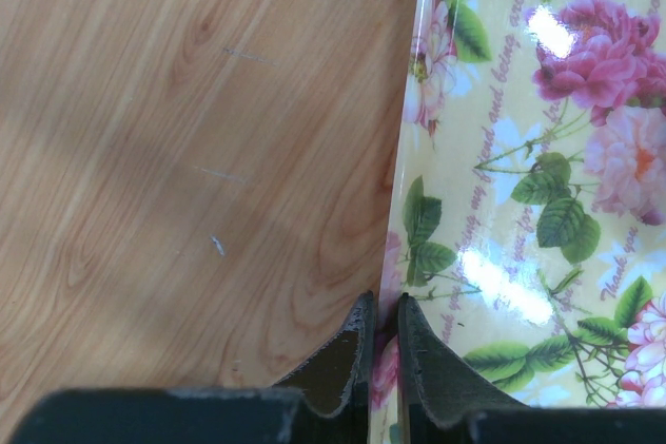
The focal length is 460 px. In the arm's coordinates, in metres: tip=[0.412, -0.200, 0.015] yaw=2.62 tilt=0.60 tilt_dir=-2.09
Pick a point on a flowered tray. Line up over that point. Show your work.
Flowered tray: at (599, 305)
Spot straight below the gripper: (387, 301)
Gap right in the image ≈ 0.072 m
Gap up in the image ≈ 0.000 m
Image right, in the arm's axes = (cos(yaw), sin(yaw)) = (cos(2.62), sin(2.62)) = (-0.867, 0.498)
Image up, in the arm's axes = (-sin(yaw), cos(yaw)) = (-0.498, -0.867)
Move = gap right · image right + gap up · image up = 0.072 · (-0.867, 0.498) + 0.000 · (-0.498, -0.867) = (-0.062, 0.036) m
New position = tip + move = (0.412, -0.200) + (-0.062, 0.036) = (0.350, -0.164) m
Distance to move = √((-0.062)² + 0.036²) = 0.072 m
Lined up before the move (within 0.02 m)? 0.072 ≥ 0.02, so no
